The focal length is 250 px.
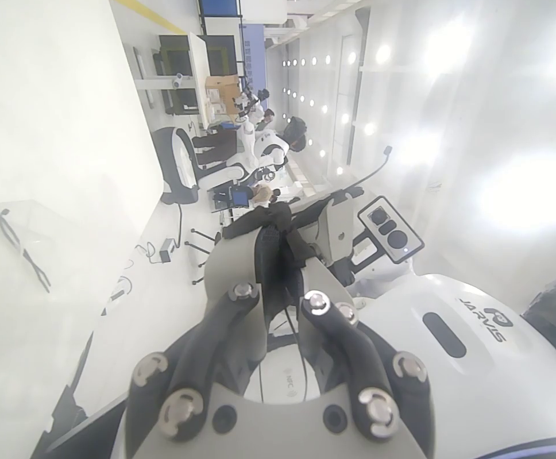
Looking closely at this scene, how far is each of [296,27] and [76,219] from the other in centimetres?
762.7

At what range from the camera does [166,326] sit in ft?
7.654

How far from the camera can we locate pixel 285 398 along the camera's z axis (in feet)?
1.101

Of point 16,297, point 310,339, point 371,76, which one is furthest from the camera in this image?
point 371,76

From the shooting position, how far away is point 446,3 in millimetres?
3792

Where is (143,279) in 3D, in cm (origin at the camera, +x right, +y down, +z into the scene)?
(-105.6, 40.0, 204.6)

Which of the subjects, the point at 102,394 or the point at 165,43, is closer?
the point at 102,394

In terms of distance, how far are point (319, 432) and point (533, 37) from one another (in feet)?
15.574

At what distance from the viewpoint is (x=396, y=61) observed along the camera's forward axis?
4.654m

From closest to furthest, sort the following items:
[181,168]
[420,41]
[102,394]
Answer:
[102,394]
[181,168]
[420,41]

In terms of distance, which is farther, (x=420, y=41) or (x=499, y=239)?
(x=420, y=41)

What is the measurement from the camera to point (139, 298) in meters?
1.952

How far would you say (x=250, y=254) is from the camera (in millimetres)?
118

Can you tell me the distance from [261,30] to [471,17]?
4.071m

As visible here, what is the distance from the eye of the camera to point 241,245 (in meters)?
0.124

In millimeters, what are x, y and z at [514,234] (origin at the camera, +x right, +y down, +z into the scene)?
(3182, 78, 3333)

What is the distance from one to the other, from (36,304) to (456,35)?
5.305 metres

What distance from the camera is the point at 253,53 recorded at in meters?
5.899

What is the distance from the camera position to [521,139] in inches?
124.42

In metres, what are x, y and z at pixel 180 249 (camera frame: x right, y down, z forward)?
(-1.120, 0.234, 2.980)

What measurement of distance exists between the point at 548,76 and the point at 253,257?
450.6 centimetres

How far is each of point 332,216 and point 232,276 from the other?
0.226 ft

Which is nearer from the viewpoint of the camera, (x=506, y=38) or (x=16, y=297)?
(x=16, y=297)
